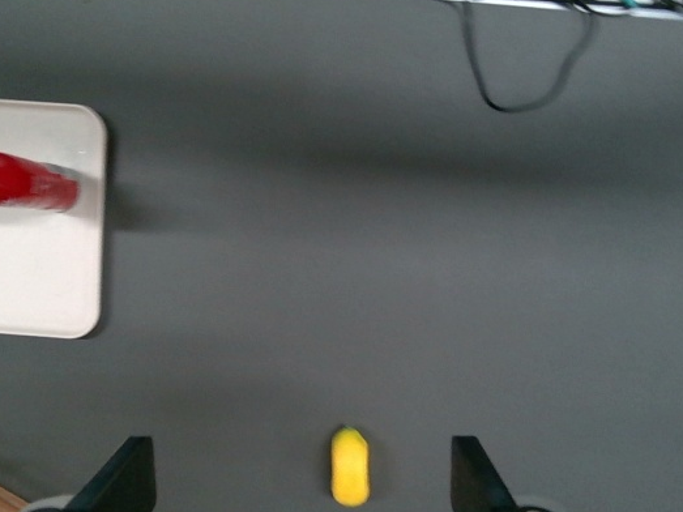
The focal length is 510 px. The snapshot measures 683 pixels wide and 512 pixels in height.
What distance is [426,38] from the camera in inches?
22.67

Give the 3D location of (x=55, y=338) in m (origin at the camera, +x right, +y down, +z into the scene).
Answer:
(-0.339, 0.098, 0.581)

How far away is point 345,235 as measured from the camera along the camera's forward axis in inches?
22.94

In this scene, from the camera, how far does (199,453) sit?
1.935ft

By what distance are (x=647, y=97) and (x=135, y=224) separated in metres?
0.60

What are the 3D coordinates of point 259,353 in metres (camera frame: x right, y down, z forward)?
(-0.097, 0.115, 0.586)

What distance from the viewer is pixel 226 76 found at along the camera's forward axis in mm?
572

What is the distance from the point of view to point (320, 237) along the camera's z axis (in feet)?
1.91

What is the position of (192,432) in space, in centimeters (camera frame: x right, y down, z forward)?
(-17.8, 21.2, 58.9)

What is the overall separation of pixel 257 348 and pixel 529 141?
1.291 feet

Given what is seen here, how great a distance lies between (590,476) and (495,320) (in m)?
0.23

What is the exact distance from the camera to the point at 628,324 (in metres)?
0.59

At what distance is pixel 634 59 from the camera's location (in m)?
0.58

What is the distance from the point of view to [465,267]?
587 millimetres

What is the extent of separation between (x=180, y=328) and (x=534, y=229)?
0.43m

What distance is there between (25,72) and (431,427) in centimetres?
62.5

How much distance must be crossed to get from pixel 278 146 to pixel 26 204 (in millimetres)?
267

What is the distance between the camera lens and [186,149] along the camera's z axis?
57.5 centimetres
